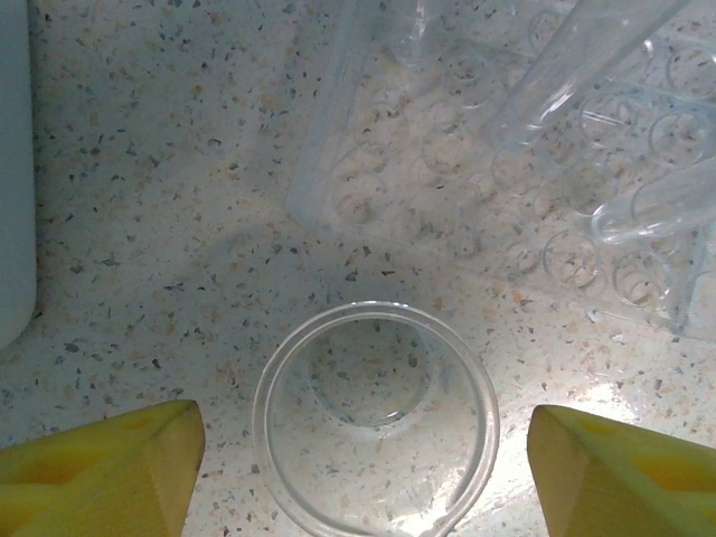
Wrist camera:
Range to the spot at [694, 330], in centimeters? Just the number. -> 14.2
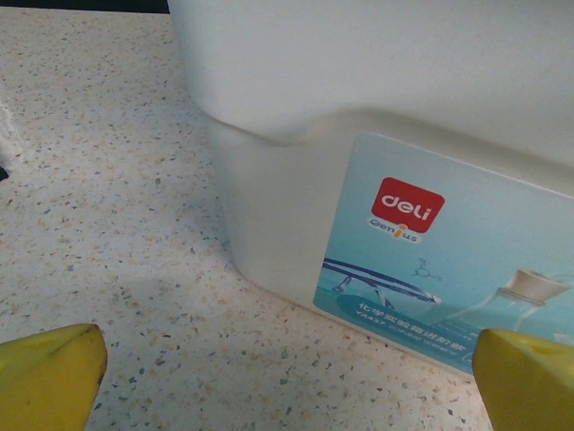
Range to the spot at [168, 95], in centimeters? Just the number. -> 28.2
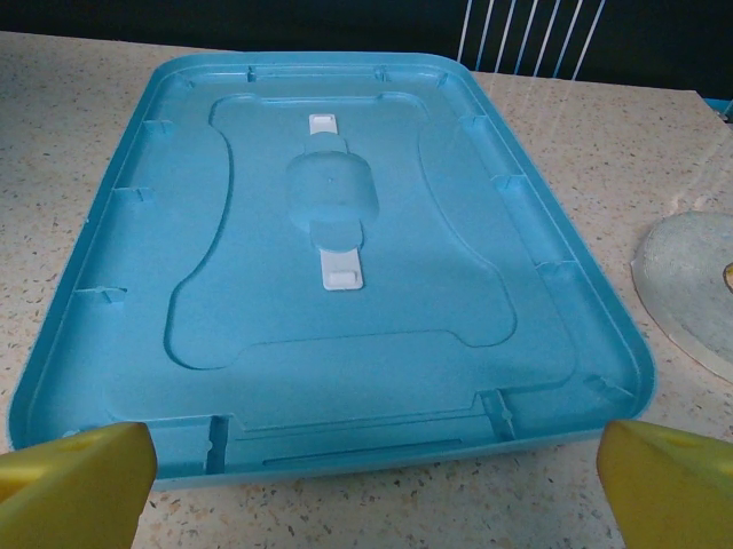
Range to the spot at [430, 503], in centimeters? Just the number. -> 15.5
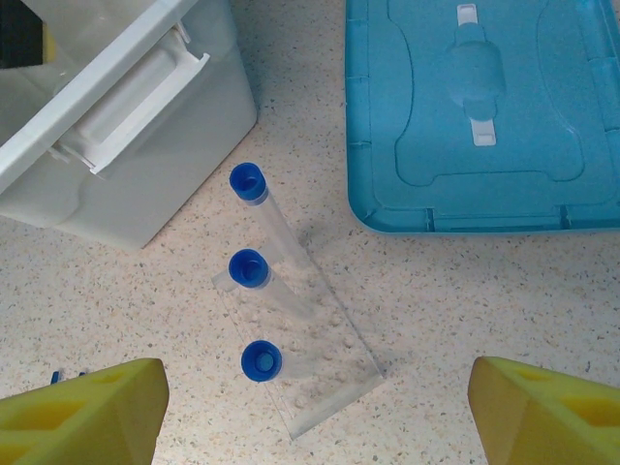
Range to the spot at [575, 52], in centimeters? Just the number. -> 35.0
